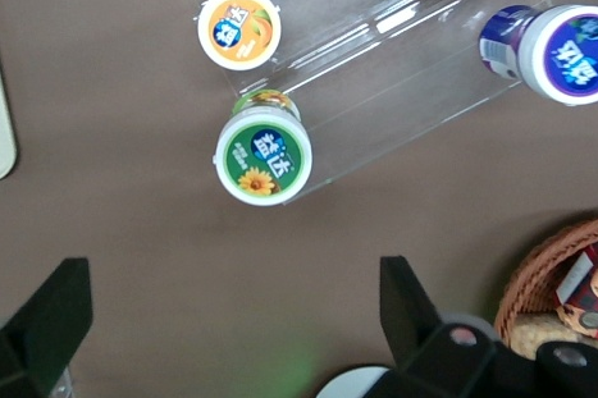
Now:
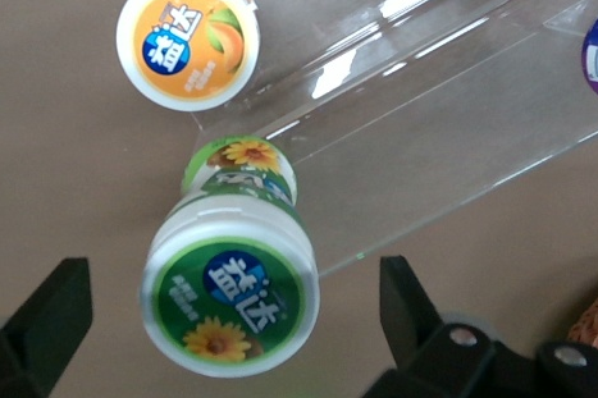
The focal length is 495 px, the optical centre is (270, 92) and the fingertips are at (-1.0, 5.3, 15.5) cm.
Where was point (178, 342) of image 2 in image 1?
[235, 182]
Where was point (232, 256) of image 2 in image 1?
[266, 132]
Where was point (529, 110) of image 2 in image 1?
[448, 79]
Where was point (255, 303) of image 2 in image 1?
[277, 160]
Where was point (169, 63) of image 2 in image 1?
[228, 40]
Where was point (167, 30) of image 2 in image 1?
[228, 20]
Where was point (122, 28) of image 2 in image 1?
[202, 19]
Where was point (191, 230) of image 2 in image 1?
[244, 119]
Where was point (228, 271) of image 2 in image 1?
[264, 141]
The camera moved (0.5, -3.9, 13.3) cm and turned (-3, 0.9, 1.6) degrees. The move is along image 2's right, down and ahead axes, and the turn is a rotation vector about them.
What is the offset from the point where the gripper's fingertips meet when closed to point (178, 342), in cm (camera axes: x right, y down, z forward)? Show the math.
Same point in image 1: (235, 182)
Lens distortion: small
Without the rotation = (235, 182) rotated by (3, -0.9, -1.6) degrees = (230, 157)
Disparity in y = 157 − 342 = -185 px
Pixels from centre = 157 − 92 = 65 px
Depth = (focal length × move down − pixels from centre × move ahead) ÷ disparity = (495 × (-3.9) − 65 × 13.3) ÷ (-185) = (-1930.5 − 864.5) ÷ (-185) = -2795 ÷ (-185) = 15.1 cm
Right of the camera = (x − centre x) × depth ÷ focal length = (178 − 270) × 15.1 ÷ 495 = -2.8 cm
Down from the camera = (y − centre y) × depth ÷ focal length = (342 − 92) × 15.1 ÷ 495 = 7.6 cm
Offset = (right, down, depth) − fingertips = (-2.8, 7.6, 15.1) − (-1.0, 5.3, 15.5) = (-1.8, 2.3, -0.4) cm
Between the fingers? no
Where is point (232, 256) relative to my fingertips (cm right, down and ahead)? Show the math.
Same point in image 1: (266, 132)
Lens distortion: small
Without the rotation = (266, 132) rotated by (3, -0.9, -1.6) degrees = (259, 106)
Disparity in y = 106 − 256 = -150 px
Pixels from centre = 106 − 92 = 14 px
Depth = (focal length × move down − pixels from centre × move ahead) ÷ disparity = (495 × (-3.9) − 14 × 13.3) ÷ (-150) = (-1930.5 − 186.2) ÷ (-150) = -2116.7 ÷ (-150) = 14.1 cm
Right of the camera = (x − centre x) × depth ÷ focal length = (232 − 270) × 14.1 ÷ 495 = -1.1 cm
Down from the camera = (y − centre y) × depth ÷ focal length = (256 − 92) × 14.1 ÷ 495 = 4.7 cm
Offset = (right, down, depth) − fingertips = (-1.1, 4.7, 14.1) − (-1.0, 5.3, 15.5) = (-0.1, -0.6, -1.4) cm
Between the fingers? yes
